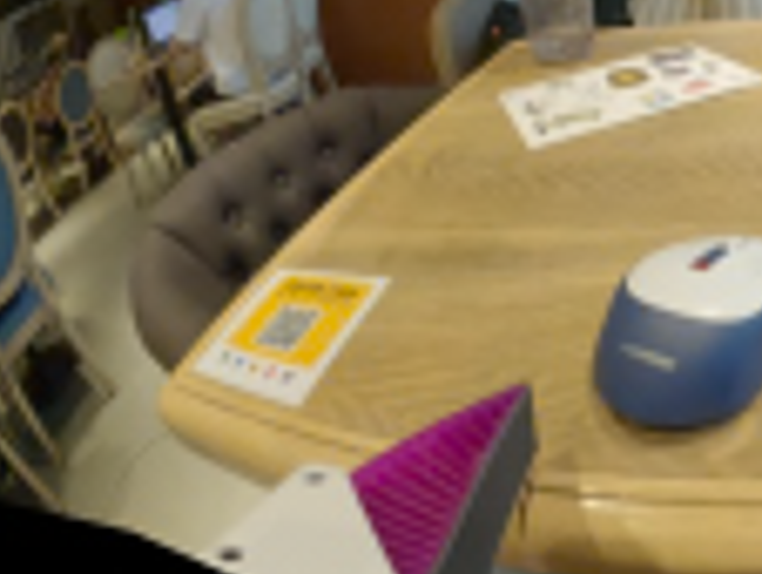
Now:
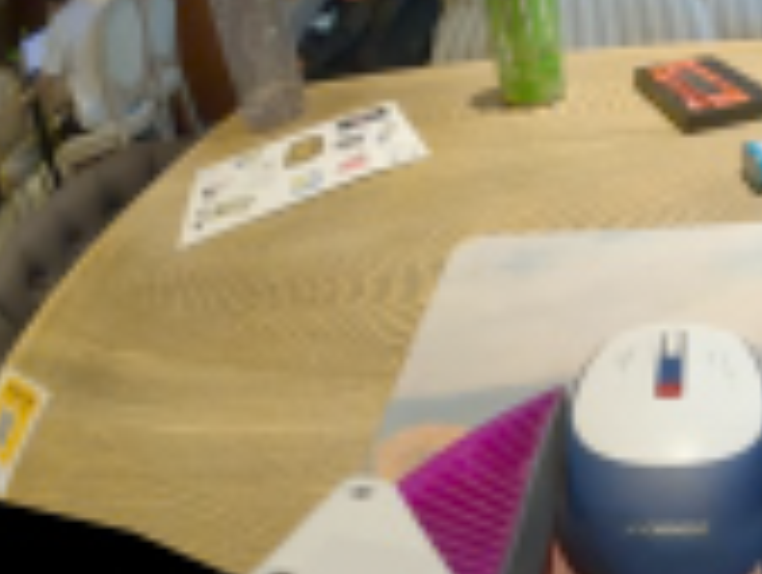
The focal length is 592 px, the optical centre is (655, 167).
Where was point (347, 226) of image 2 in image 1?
[730, 127]
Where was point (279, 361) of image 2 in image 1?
[741, 215]
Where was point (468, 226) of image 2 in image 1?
out of view
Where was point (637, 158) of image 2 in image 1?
out of view
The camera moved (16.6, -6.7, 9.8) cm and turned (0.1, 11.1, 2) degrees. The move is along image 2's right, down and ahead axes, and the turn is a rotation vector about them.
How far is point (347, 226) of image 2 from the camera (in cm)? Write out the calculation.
Match in image 1: (730, 127)
Lens distortion: too large to triangulate
Estimated depth ≈ 33.9 cm
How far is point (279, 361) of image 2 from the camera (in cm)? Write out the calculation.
Match in image 1: (741, 215)
Lens distortion: too large to triangulate
Estimated depth ≈ 23.1 cm
